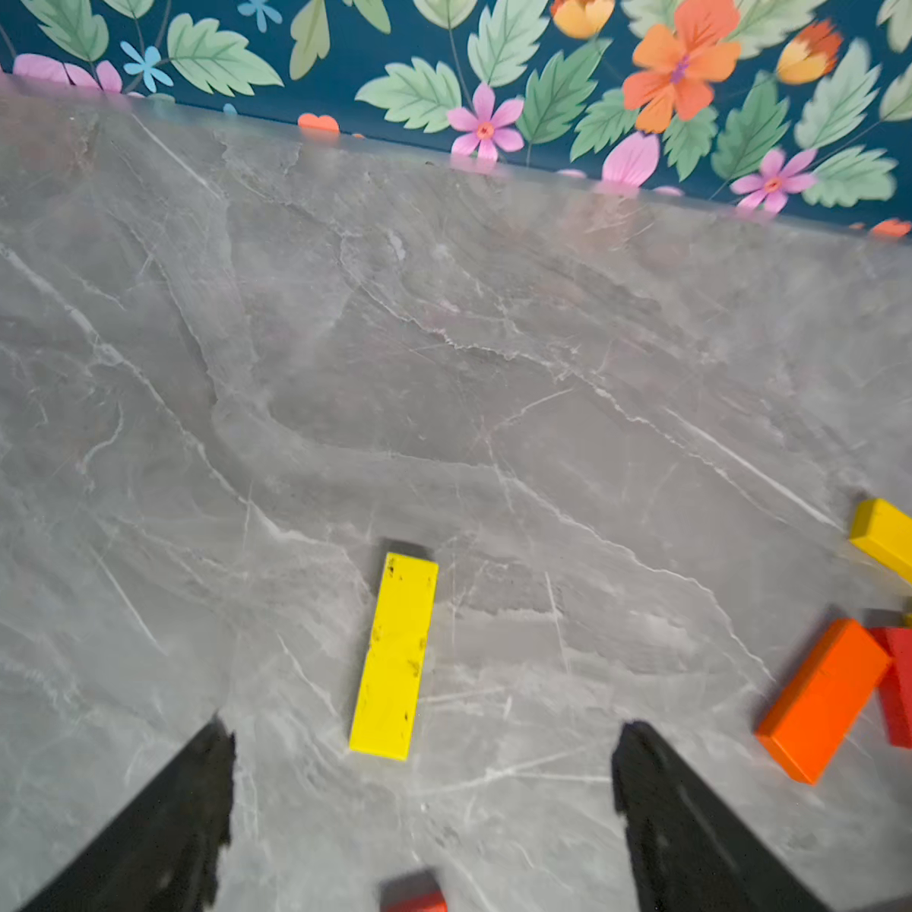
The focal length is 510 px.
Q: What's the approach-axis offset to the yellow block from the fingertips? (in cm) Format: JSON
A: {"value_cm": 12.3}
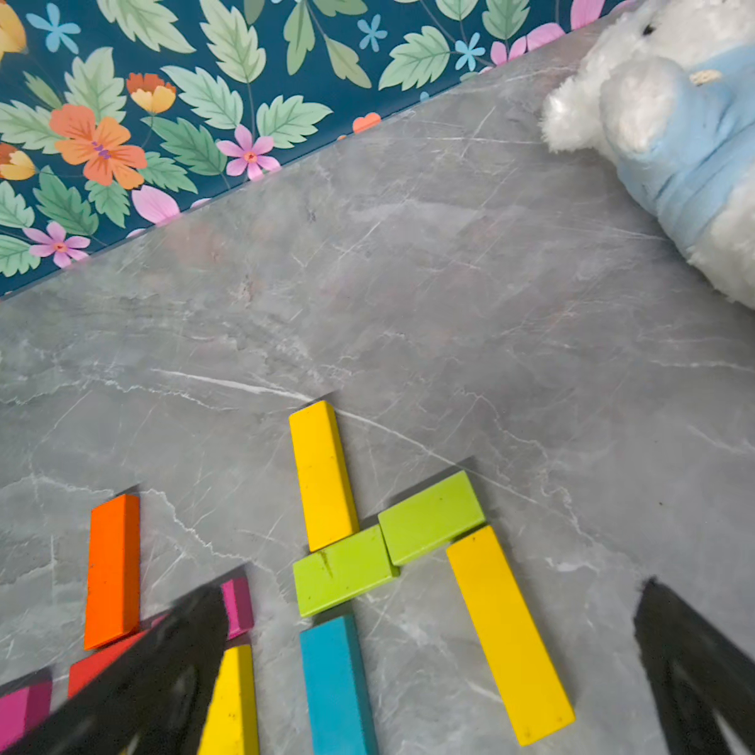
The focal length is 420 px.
Q: What's the approach-axis offset to the blue plank near (336,686) from the fingertips? (in cm) Format: JSON
A: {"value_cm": 7.2}
